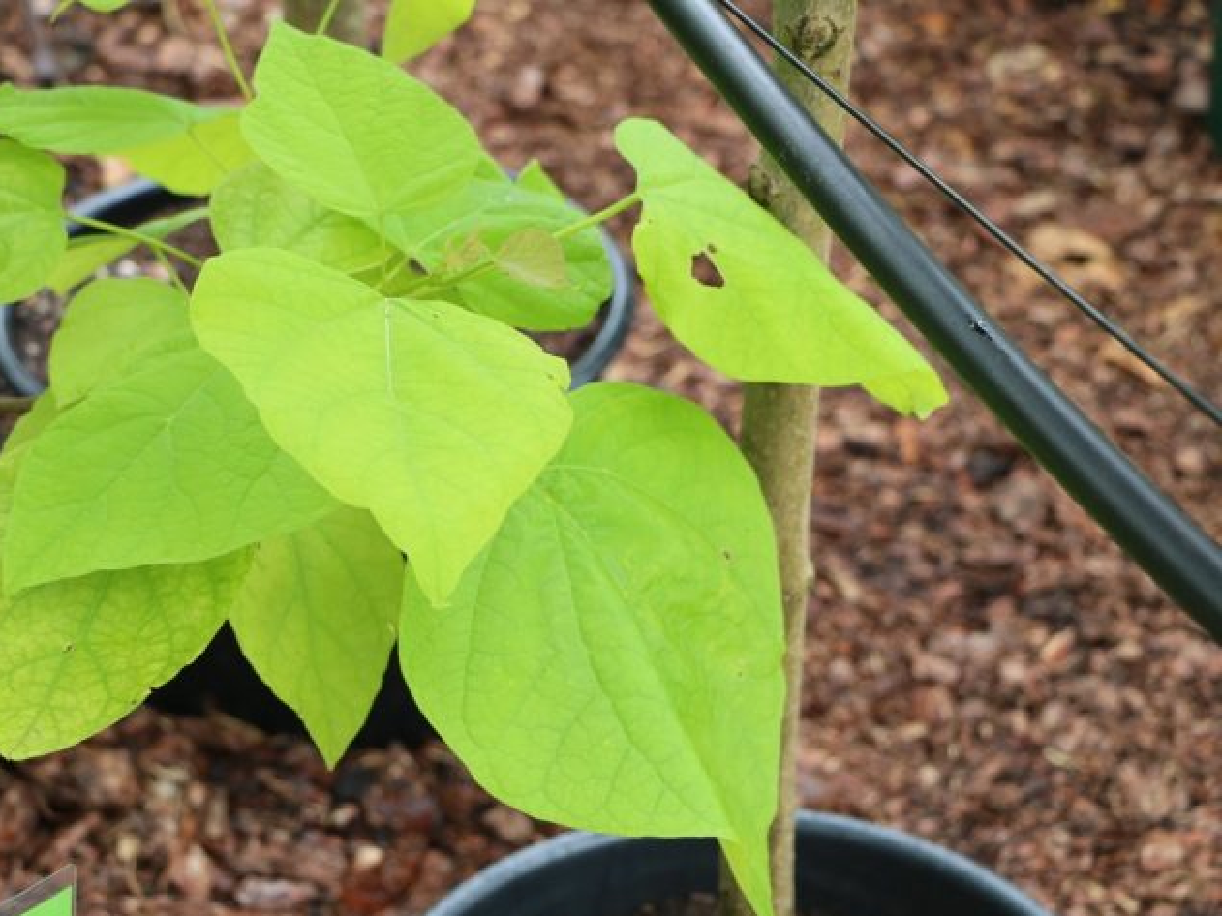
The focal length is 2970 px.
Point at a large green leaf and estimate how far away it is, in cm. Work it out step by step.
Location: (622, 636)
Opposite edges: (618, 384), (622, 833)
Size in the image = sqrt((622 - 618)^2 + (833 - 384)^2) = 449 px
Physical size: about 15.0 cm
Depth = focal length * physical size / size in the image = 2970 * 15.0 / 449 = 99.2 cm
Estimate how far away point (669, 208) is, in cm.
98.3
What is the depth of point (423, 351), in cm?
91.2
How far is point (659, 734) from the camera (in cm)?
96.6
